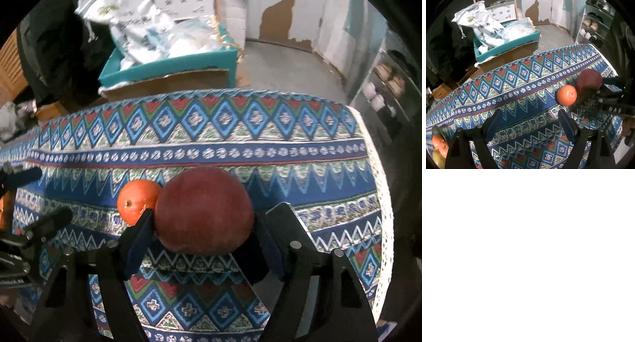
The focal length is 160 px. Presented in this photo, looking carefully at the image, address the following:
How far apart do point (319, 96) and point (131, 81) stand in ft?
3.31

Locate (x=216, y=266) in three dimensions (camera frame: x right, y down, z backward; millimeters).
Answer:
(12, 90, -134)

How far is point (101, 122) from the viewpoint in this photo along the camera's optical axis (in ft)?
0.63

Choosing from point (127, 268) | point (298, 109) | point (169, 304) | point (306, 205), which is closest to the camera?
point (127, 268)

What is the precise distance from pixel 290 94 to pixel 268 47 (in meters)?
1.33

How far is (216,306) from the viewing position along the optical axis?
114mm

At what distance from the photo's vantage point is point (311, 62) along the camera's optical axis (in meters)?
0.93

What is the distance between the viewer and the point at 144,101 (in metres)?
0.19

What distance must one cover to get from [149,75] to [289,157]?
34.4cm

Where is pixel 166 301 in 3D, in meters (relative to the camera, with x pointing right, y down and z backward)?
(-0.037, 0.130, -0.118)

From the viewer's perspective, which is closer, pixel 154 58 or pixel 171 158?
pixel 171 158

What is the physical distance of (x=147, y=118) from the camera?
18.4 centimetres

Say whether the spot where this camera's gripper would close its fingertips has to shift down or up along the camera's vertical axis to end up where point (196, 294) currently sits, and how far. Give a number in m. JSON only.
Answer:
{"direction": "down", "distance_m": 0.082}

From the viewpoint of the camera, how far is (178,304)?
0.12 meters

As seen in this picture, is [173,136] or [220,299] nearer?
[220,299]

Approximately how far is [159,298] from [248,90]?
0.855 feet

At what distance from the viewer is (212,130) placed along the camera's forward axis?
0.18 metres

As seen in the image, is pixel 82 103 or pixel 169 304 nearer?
pixel 169 304

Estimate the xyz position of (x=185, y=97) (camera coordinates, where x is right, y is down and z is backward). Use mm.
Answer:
(-23, -90, -187)

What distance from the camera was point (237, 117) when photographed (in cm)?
17.8

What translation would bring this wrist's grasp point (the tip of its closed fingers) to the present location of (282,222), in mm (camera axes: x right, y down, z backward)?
(73, 13, -7)

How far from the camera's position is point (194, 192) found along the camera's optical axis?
9.7cm

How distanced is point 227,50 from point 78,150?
355mm

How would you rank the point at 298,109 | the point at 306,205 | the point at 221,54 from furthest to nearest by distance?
1. the point at 221,54
2. the point at 298,109
3. the point at 306,205

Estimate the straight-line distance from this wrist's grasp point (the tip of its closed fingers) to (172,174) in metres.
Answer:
0.06

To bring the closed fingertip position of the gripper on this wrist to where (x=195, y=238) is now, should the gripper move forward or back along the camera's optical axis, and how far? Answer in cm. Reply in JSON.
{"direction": "back", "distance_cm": 3.6}

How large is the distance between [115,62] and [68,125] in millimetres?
302
